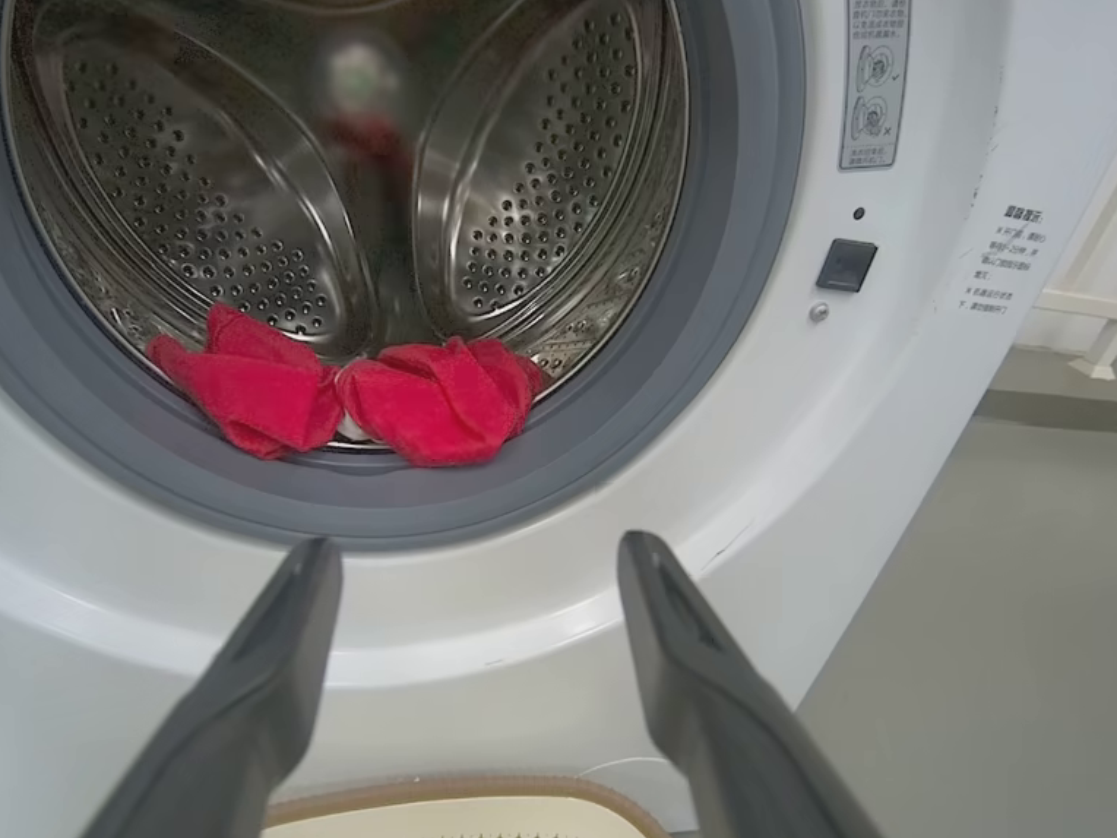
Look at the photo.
**Question:** How long is the red cloth at <439, 398>, measured along its longest visible side (centimetres)? Return JSON.
**Answer:** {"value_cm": 10.1}

**Question:** Estimate the distance between the camera and the red cloth at <439, 398>. I need it in centimetres. Return JSON.
**Answer:** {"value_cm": 37.7}

